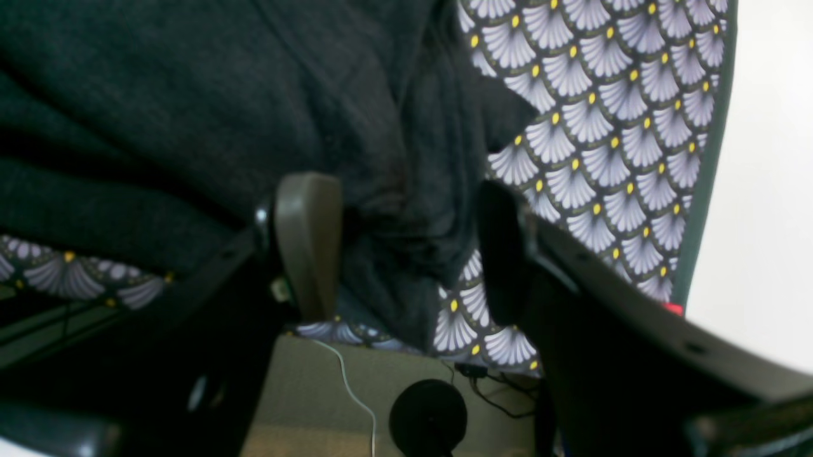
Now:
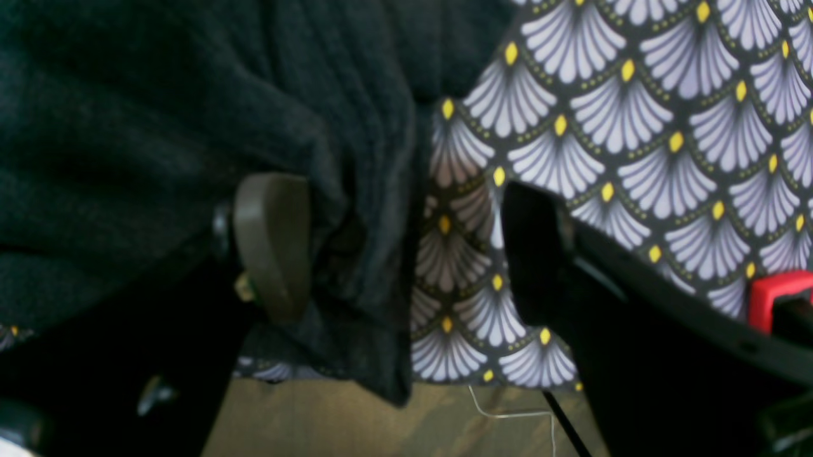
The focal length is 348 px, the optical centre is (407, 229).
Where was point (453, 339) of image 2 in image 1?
[457, 317]
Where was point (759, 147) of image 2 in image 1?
[638, 221]
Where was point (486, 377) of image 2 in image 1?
[474, 350]
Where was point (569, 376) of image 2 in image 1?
[528, 356]
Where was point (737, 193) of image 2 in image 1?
[627, 246]
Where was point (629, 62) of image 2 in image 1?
[577, 159]
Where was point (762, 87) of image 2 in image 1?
[639, 188]
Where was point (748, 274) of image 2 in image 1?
hidden
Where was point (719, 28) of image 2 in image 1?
[620, 153]
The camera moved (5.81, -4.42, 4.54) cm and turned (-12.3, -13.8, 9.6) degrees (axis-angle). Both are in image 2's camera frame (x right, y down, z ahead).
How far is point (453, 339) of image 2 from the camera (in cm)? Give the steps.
Same point in image 1: (457, 317)
Lens distortion: small
With the camera's turn undone = (457, 317) rotated by (12.3, 13.8, -9.6) degrees = (553, 227)
Parallax in y = 227 - 339 = -112 px
Pixels from centre = 227 - 229 = -2 px
Depth = (focal length × move down - pixels from centre × move ahead) / parallax = (348 × (-4.42) - (-2) × 4.54) / (-112) = (-1538.16 - (-9.08)) / (-112) = -1529.08 / (-112) = 13.7 cm
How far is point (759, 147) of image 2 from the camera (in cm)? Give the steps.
Same point in image 1: (638, 221)
Lens distortion: small
With the camera's turn undone = (638, 221) rotated by (12.3, 13.8, -9.6) degrees = (788, 75)
Parallax in y = 75 - 147 = -72 px
Pixels from centre = 75 - 229 = -154 px
Depth = (focal length × move down - pixels from centre × move ahead) / parallax = (348 × (-4.42) - (-154) × 4.54) / (-72) = (-1538.16 - (-699.16)) / (-72) = -839 / (-72) = 11.7 cm
